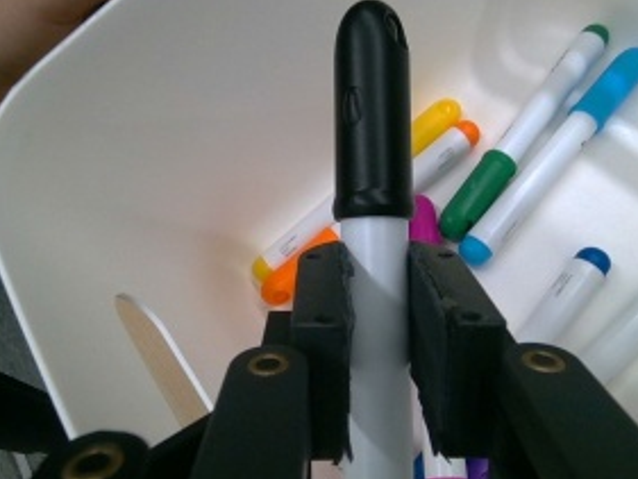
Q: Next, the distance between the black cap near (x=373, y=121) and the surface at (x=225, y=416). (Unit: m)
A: 0.063
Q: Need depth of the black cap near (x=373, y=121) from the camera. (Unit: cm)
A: 9.9
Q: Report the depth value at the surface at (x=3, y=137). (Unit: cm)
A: 14.1
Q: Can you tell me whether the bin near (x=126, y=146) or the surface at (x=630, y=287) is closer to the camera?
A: bin near (x=126, y=146)
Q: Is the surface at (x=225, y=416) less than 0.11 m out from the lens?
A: yep
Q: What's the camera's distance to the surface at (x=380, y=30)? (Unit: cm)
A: 10.0
